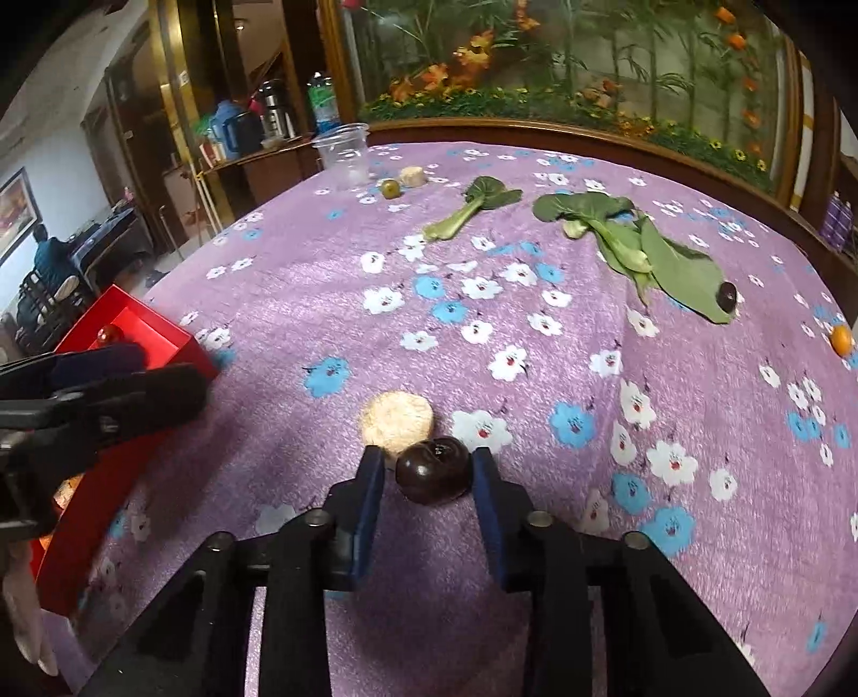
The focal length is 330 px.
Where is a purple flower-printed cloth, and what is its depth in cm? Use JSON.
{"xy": [648, 383], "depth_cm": 14.2}
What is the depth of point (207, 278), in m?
0.28
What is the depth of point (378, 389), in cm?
16.1
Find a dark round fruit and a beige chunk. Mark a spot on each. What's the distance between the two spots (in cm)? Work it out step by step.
Dark round fruit: at (433, 470), depth ≈ 11.0 cm
Beige chunk: at (394, 420), depth ≈ 12.8 cm
Difference across the image ≈ 2.1 cm
Depth difference = 12.8 - 11.0 = 1.8 cm
Straight-line distance = sqrt(difference across the image^2 + depth difference^2) = sqrt(2.1^2 + 1.8^2) = 2.8 cm
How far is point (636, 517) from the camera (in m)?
0.10
